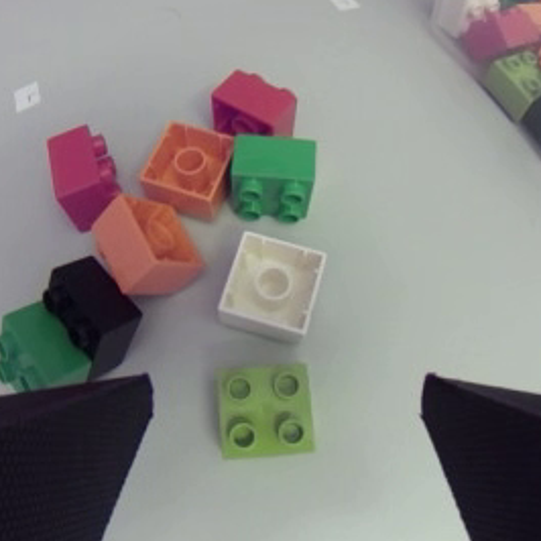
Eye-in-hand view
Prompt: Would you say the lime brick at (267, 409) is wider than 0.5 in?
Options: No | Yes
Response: Yes

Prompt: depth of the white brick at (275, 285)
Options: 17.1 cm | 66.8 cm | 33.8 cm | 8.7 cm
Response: 17.1 cm

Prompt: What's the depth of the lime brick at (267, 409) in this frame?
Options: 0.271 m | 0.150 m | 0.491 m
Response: 0.150 m

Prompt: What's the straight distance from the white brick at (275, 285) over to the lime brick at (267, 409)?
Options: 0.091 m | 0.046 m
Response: 0.046 m

